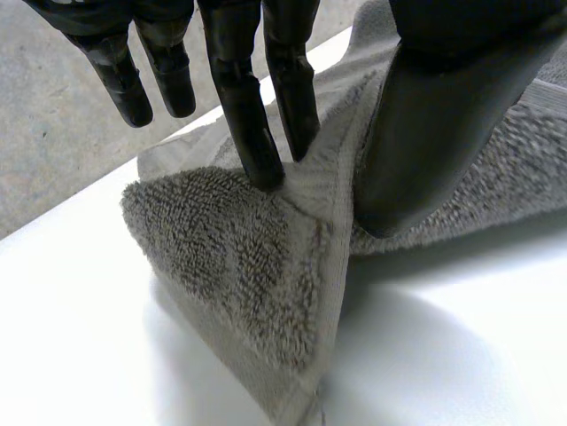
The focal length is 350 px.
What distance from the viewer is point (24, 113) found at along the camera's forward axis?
515 mm

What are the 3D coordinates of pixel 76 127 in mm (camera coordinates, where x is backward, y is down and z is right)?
(-559, -143, -337)

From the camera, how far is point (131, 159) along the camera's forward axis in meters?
0.616

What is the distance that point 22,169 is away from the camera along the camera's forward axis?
1.721ft

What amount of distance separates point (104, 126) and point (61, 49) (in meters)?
0.125

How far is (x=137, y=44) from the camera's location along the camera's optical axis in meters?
0.595

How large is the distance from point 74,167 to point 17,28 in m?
0.205

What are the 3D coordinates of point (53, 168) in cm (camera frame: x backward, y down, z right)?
(-54.9, -7.6, -36.7)

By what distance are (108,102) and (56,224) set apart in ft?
0.760

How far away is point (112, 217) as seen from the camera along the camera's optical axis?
0.431m

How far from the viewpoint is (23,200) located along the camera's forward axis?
0.531 metres

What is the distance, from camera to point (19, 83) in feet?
1.662

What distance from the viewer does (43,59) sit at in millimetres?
519

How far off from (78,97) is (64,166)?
0.113 m

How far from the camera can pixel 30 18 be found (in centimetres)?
50.2

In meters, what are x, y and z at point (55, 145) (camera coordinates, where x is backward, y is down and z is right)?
(-0.545, -0.112, -0.362)
